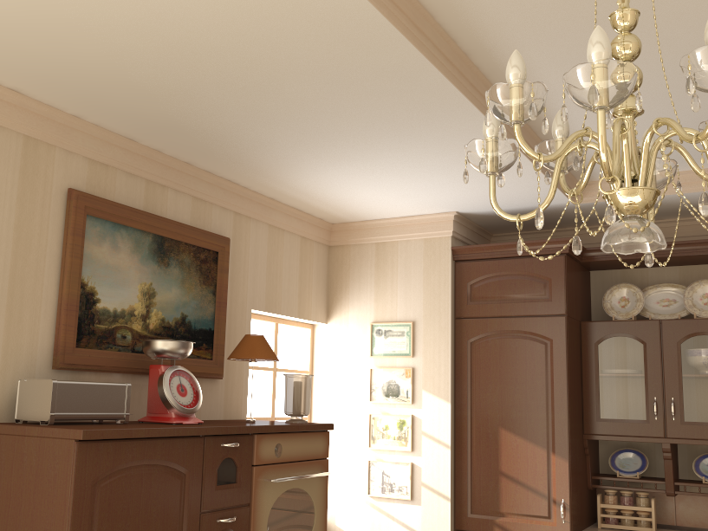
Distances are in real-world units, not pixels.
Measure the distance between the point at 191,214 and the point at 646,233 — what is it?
8.64 ft

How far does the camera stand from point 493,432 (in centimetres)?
403

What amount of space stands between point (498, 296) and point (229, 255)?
1.46 meters

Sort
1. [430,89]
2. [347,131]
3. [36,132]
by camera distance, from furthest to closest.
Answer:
[347,131], [36,132], [430,89]

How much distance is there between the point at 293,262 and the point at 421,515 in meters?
1.54

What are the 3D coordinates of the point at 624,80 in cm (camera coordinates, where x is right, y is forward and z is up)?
(36, 105, 25)

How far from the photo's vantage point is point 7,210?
8.76 feet

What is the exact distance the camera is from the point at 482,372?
162 inches

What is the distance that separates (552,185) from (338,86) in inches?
55.2

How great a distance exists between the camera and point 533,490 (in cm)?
389

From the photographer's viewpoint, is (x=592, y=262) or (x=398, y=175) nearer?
(x=398, y=175)

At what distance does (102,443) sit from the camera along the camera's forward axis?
2.36m

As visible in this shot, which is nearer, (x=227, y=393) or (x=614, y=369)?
(x=227, y=393)

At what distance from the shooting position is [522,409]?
3.99 meters

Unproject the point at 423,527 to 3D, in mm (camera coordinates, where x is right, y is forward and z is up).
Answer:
(367, 4089, -1395)

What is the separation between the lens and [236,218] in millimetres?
3846

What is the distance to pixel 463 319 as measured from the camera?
421cm

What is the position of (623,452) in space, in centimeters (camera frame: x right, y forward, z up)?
(145, 417, -101)

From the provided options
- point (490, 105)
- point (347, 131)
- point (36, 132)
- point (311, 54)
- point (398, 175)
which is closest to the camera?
point (490, 105)

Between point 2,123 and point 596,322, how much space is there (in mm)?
3053

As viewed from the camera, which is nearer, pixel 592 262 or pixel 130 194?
pixel 130 194

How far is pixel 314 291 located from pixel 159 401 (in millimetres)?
1649

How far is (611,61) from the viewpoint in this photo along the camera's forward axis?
1038mm
